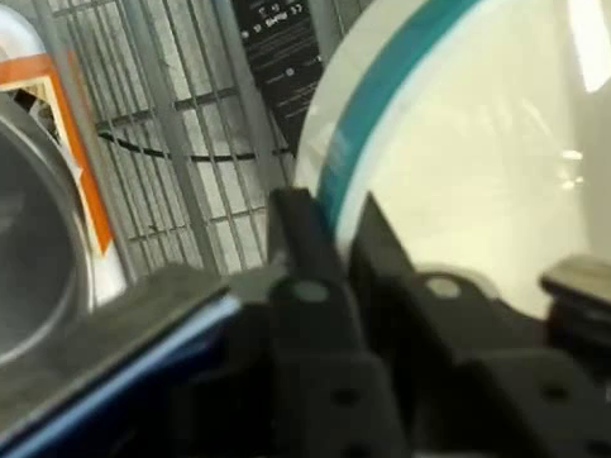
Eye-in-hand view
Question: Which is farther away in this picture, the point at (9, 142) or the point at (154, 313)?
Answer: The more distant is the point at (9, 142).

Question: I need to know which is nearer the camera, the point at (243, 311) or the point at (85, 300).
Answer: The point at (243, 311) is closest.

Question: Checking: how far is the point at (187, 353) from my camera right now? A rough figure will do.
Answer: That's 12 centimeters.

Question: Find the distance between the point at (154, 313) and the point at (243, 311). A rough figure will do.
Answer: I'd say 2 centimeters.

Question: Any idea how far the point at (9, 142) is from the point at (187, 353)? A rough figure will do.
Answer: That's roughly 11 centimeters.

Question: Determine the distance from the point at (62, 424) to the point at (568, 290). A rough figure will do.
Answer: It's about 7 centimeters.

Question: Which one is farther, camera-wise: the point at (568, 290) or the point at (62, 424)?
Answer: The point at (568, 290), I'd say.

